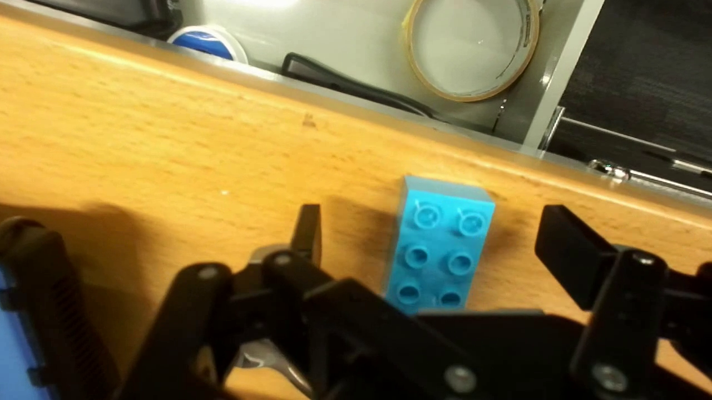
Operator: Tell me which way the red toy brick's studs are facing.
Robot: The brick is blue, not red; its studs face the camera.
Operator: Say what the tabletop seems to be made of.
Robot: Light-coloured wood
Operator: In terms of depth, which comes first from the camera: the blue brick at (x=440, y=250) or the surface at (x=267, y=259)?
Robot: Of the surface at (x=267, y=259) and the blue brick at (x=440, y=250), the one nearer the lens is the surface at (x=267, y=259).
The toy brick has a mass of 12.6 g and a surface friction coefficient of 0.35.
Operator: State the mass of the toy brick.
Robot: 12.6 g
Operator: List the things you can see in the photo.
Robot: A blue toy brick on a tabletop, a black gripper, and an open drawer holding a roll of tape and other items.
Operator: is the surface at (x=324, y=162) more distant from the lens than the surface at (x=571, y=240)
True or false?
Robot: True.
